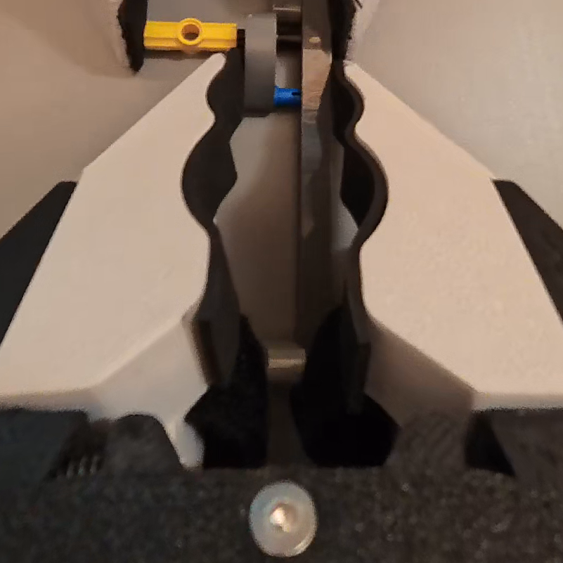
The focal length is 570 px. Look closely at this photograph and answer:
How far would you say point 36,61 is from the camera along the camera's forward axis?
0.458 feet

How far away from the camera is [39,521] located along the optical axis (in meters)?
0.057

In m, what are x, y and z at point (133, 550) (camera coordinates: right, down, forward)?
(-0.012, 0.021, 0.056)

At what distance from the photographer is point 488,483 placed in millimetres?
59

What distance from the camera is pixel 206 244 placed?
0.276 ft

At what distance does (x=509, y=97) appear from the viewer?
14.7cm

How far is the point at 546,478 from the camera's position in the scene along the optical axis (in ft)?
0.206

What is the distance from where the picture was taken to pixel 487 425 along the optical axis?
68 mm

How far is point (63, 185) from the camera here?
3.68 inches

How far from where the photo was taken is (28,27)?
0.139 meters
